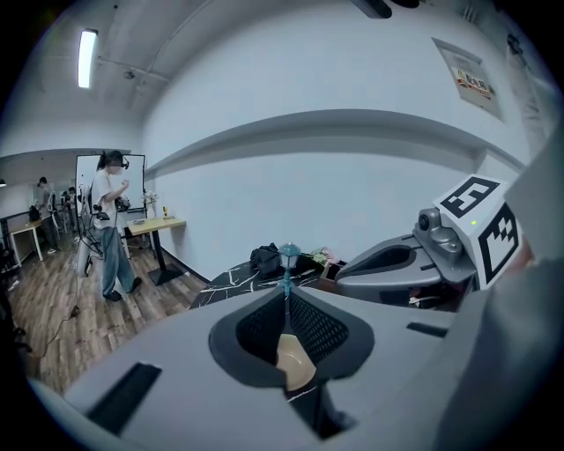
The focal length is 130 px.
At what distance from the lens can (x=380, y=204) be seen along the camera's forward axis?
584 mm

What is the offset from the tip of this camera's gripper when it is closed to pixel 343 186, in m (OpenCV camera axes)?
(0.311, -0.250, 0.541)

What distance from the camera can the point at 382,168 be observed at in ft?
1.819

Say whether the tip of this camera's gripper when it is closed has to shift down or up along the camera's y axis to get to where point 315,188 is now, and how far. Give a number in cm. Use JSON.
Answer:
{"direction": "up", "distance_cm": 24.6}

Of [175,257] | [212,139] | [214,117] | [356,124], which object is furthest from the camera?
[175,257]

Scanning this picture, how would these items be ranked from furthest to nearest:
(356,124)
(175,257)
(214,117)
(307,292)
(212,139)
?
(175,257) > (212,139) > (214,117) > (356,124) > (307,292)

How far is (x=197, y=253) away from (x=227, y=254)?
513mm

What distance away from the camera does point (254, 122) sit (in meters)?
0.639

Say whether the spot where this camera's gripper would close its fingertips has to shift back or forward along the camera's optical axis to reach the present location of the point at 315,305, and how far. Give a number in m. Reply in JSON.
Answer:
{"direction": "back", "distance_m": 0.032}

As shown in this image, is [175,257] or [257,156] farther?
[175,257]

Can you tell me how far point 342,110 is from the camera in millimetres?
451

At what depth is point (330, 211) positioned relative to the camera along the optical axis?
0.696m

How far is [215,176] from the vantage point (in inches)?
40.21

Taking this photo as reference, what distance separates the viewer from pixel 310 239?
766 mm

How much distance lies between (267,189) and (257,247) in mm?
418

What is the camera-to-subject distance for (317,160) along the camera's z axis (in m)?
0.685

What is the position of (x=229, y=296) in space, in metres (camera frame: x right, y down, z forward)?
(-0.179, 0.247, 0.398)

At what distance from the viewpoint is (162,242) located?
1768 mm

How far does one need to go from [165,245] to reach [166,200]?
2.556 feet

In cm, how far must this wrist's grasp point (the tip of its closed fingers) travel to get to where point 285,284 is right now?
37.6

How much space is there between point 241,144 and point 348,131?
2.373ft

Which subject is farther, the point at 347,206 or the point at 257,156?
the point at 257,156

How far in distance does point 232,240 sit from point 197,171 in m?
0.775

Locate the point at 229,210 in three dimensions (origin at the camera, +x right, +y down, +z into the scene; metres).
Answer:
(-0.419, -0.106, 1.003)

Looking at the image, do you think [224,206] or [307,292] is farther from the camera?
[224,206]

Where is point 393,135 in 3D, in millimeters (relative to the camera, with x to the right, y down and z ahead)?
(577, -461, 493)

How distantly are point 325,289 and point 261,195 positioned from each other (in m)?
0.678
